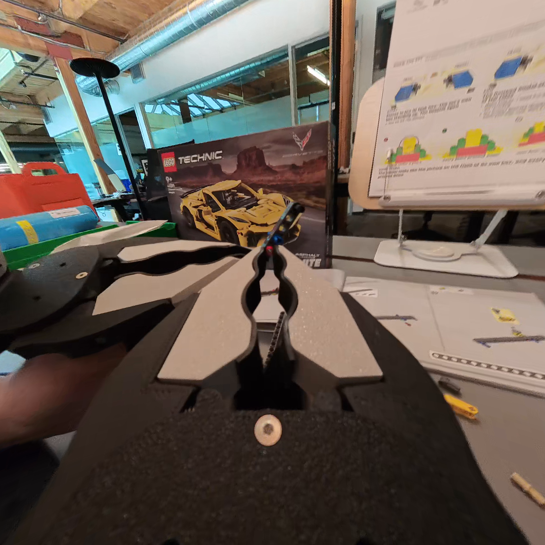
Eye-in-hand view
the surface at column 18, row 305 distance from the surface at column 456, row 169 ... 0.53 meters
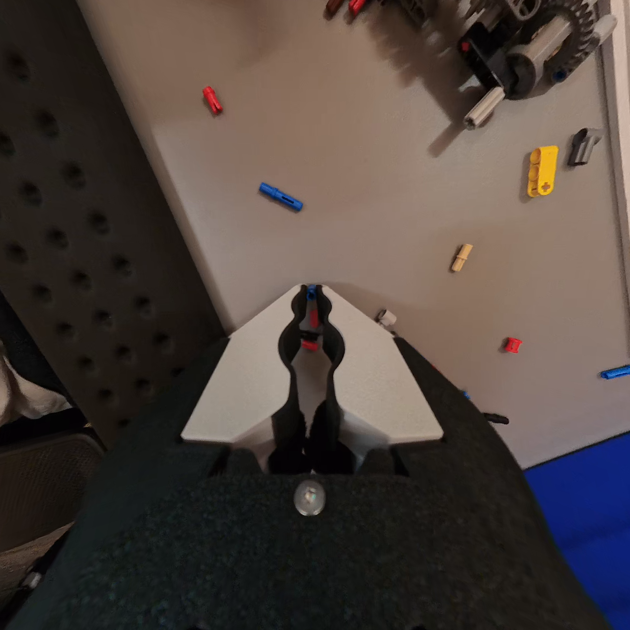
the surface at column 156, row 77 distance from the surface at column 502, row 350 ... 0.25 meters
